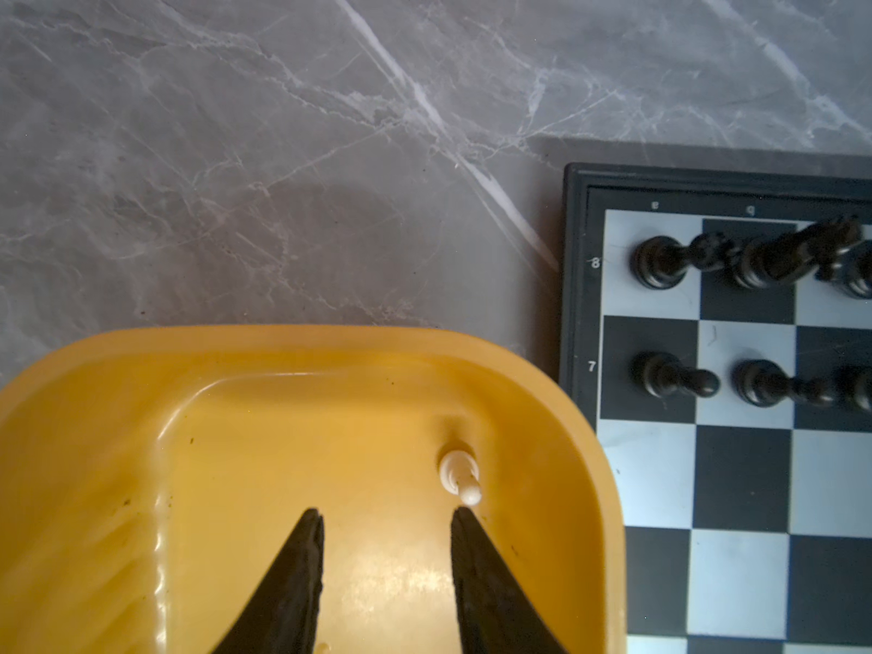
**Which has less clearance from the photo's bottom edge, the pawn @ (660, 373) or the small white chessman @ (460, 473)?**
The small white chessman

**In a coordinate system for this image where y increases upward, would the pawn @ (660, 373) get a lower y value than the small white chessman @ (460, 473)?**
No

**If the small white chessman @ (460, 473) and the pawn @ (660, 373) traded places in a tray, with the pawn @ (660, 373) moving to where the small white chessman @ (460, 473) is, which way in the image would the pawn @ (660, 373) move, right or left?**
Left

**Moving sideways, through which edge could the pawn @ (660, 373) leave the frame only after the longer trip: right or left?**
Left

